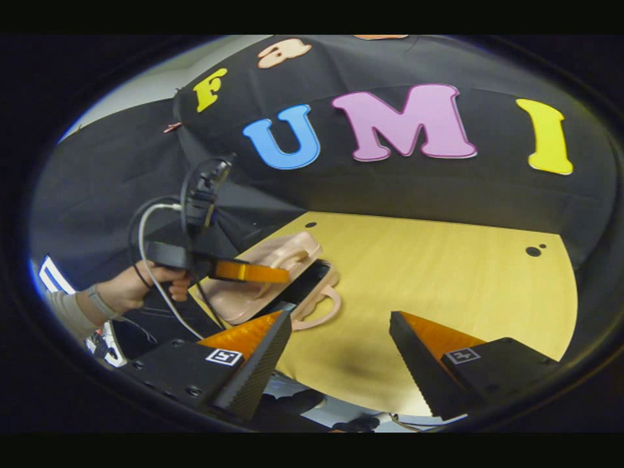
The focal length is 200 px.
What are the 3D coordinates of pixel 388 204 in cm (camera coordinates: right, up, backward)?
(28.4, 13.1, -69.8)

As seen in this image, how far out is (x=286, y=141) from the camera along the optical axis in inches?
27.50

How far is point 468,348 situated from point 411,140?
23.40 inches

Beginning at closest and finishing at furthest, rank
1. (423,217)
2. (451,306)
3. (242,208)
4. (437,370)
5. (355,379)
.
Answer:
(437,370)
(355,379)
(451,306)
(423,217)
(242,208)

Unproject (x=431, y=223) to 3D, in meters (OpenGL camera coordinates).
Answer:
(0.430, 0.053, -0.616)

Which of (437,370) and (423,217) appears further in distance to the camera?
(423,217)

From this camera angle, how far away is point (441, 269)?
438 millimetres

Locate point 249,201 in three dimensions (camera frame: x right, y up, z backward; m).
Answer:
(-0.316, 0.191, -0.947)

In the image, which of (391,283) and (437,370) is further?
(391,283)

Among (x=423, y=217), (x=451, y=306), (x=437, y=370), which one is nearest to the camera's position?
(x=437, y=370)

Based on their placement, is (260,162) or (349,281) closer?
(349,281)

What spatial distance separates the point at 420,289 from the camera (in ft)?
1.34

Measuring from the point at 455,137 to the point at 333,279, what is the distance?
1.895 ft

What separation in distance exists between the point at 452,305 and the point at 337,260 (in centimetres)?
38.2

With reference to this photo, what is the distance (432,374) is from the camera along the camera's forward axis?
5.4 centimetres

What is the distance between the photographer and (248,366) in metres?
0.07

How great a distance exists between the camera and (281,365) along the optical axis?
327mm

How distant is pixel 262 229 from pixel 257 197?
0.21m

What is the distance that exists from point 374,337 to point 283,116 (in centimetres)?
84.1

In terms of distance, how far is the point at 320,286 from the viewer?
45.4 cm

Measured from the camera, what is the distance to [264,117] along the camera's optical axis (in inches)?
25.63

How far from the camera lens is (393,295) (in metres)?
0.42

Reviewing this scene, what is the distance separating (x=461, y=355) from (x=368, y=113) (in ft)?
2.12
